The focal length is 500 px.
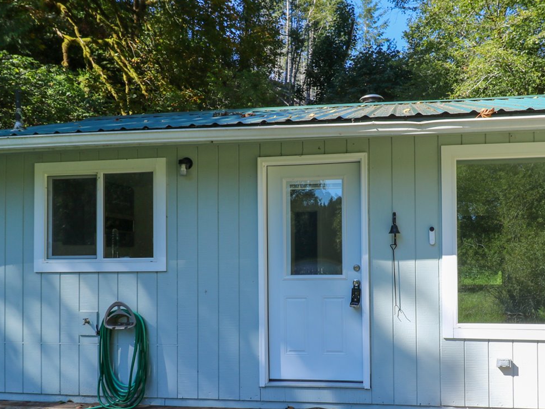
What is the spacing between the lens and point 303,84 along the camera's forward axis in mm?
16969

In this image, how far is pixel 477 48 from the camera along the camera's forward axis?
11.8m

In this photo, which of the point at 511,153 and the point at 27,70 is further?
the point at 27,70

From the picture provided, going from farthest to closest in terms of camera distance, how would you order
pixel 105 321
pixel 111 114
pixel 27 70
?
pixel 111 114 > pixel 27 70 > pixel 105 321

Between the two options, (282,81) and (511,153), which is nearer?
(511,153)

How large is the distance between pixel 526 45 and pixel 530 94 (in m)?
1.06

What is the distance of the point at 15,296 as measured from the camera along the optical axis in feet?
14.4

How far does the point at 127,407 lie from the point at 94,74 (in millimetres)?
8450

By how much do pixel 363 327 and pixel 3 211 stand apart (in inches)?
124

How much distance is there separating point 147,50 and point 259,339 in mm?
8856

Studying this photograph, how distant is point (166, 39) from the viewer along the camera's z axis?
37.5ft

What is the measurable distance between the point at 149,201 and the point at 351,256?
66.7 inches

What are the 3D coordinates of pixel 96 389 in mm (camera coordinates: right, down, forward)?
(-1421, 1530, 4155)

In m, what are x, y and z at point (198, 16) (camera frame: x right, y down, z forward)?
(-1.48, -3.94, 11.51)

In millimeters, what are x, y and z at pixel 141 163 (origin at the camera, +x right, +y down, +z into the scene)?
(-1025, -306, 4259)

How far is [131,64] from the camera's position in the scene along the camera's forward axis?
1092 cm

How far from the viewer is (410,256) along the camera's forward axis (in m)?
3.61

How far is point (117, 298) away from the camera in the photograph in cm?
417

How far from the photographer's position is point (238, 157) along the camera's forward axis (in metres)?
4.06

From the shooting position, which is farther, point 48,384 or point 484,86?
point 484,86

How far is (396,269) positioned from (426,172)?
0.75 metres

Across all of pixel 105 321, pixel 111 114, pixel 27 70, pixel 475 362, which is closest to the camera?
pixel 475 362

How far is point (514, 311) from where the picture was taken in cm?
340
